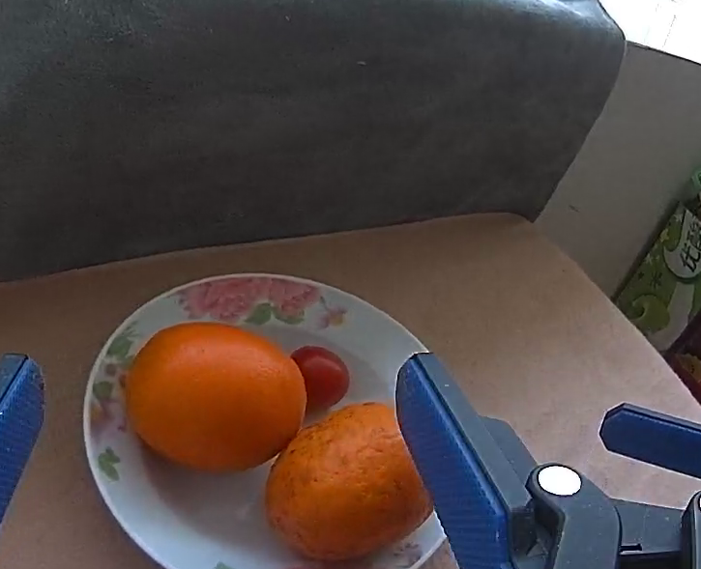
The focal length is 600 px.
How far back from the lens is the flowered white plate seen at <164, 539>, in mm? Reply in plain English. About 207 mm.
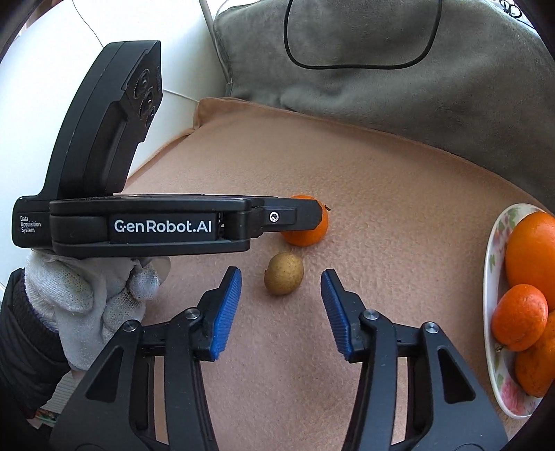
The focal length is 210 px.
How far back from the lens is the tan cloth seen at <381, 207>, in mm? Reply in plain English. About 161 mm.
